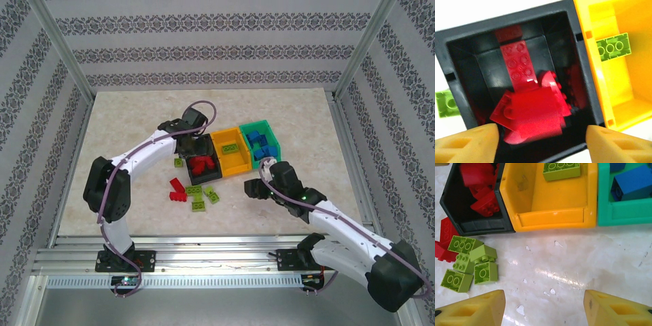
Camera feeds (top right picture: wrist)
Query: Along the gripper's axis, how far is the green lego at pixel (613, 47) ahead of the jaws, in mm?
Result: 123 millimeters
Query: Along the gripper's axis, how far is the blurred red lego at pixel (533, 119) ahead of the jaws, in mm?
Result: 40 millimeters
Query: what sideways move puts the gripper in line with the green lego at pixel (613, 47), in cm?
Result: right by 10.1 centimeters
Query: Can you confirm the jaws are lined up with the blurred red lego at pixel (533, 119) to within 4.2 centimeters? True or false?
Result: true
